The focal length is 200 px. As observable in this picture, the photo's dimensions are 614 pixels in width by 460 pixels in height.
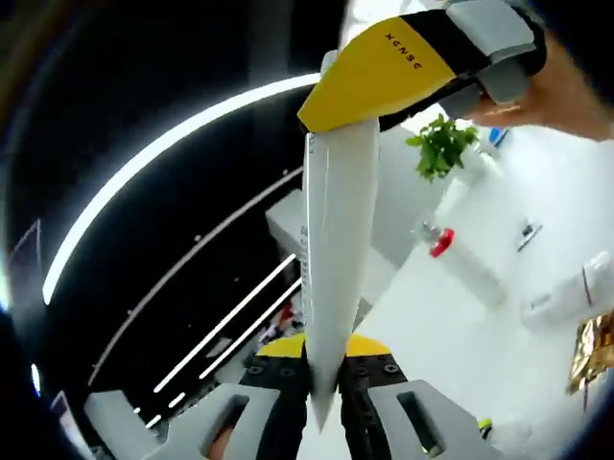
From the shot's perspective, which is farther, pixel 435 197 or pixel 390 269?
pixel 390 269

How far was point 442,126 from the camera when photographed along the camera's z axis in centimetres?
65.1

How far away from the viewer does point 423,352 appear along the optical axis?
27.8cm

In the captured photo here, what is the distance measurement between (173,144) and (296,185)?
2.21 metres

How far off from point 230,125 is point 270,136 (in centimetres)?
59.6

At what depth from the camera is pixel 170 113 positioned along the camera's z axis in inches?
45.66

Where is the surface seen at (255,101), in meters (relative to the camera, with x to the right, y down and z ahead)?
(-0.553, -1.272, 1.454)

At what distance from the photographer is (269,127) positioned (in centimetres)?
218.1

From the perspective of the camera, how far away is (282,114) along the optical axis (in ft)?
7.10

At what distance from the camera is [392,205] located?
2857 millimetres

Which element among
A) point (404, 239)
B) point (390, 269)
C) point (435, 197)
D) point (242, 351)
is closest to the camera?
point (435, 197)

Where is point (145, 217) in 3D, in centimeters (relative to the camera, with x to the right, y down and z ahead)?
(-189.8, -27.6, 164.3)

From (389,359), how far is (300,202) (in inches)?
120.94

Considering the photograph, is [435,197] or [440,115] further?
[435,197]

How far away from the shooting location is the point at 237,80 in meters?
1.40

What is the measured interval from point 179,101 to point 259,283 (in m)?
3.85

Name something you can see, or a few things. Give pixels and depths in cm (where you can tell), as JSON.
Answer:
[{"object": "green plant", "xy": [442, 144], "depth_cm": 66.1}, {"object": "red collar", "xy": [447, 244], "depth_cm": 20.9}, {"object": "long white skincare tube", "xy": [332, 240]}, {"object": "white table", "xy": [451, 334], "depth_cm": 24.1}]

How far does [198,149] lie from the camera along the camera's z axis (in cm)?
171.4
